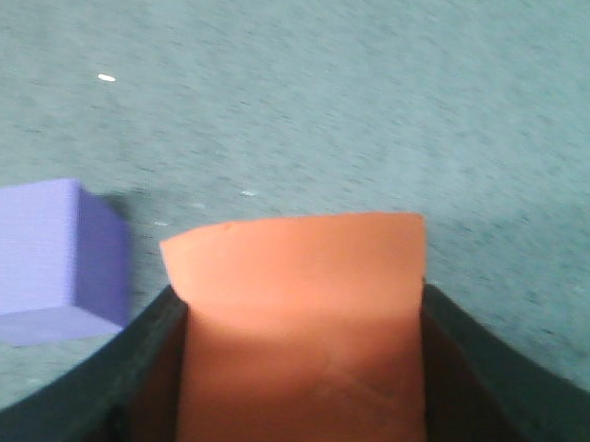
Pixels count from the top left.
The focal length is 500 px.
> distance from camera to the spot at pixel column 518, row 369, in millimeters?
It's about 80 mm away.
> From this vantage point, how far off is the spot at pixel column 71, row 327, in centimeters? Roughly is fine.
Close to 24 cm.
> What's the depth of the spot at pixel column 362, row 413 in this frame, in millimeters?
Maybe 101 mm.
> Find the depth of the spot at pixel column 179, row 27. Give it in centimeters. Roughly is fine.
The camera is 35 cm from the spot at pixel column 179, row 27.
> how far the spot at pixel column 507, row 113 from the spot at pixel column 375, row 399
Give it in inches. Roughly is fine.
approx 9 in
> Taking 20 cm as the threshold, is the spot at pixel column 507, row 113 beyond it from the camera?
Yes.
